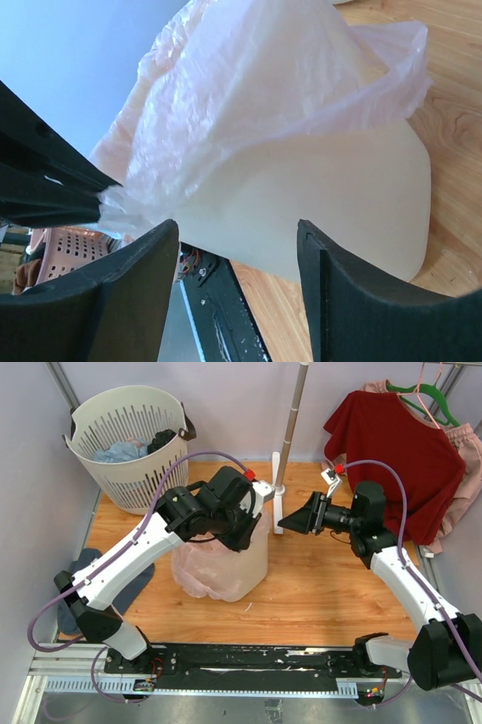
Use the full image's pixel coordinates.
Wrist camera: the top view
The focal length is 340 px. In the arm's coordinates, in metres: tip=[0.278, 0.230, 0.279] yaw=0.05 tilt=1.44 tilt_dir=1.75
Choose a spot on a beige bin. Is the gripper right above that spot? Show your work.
Beige bin: pixel (329, 202)
Going straight down, the gripper lands at: (447, 305)
Offset right in the image ≈ -0.064 m
Offset up in the image ≈ 0.102 m
Image right, in the arm's axes = (cos(yaw), sin(yaw)) = (cos(0.05), sin(0.05)) = (0.999, 0.050)
Image up, in the arm's axes = (-sin(yaw), cos(yaw)) = (-0.050, 0.999)
Move = offset right × image right + offset up × image up = -0.064 × (0.999, 0.050) + 0.102 × (-0.050, 0.999) = (-0.069, 0.099) m
Goal = tip + move = (0.278, 0.230) + (-0.069, 0.099) = (0.209, 0.329) m
Length of the move = √((-0.069)² + 0.099²) = 0.121 m
Lined up (within 0.02 m)? 0.121 ≥ 0.02, so no
